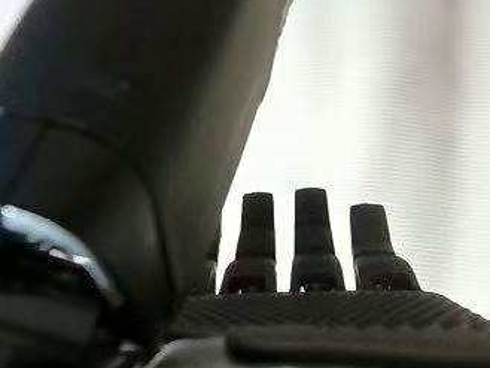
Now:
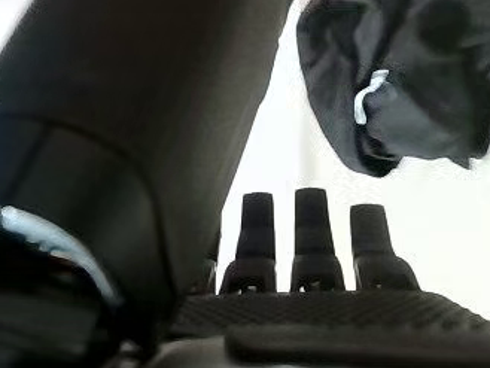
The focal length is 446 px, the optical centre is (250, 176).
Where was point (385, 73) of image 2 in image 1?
hidden
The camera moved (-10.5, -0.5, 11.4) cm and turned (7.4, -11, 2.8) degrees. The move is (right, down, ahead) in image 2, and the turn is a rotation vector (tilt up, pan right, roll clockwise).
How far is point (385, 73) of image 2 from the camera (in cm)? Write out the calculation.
In image 1: hidden, so can't triangulate
Estimated depth ≈ 37.3 cm
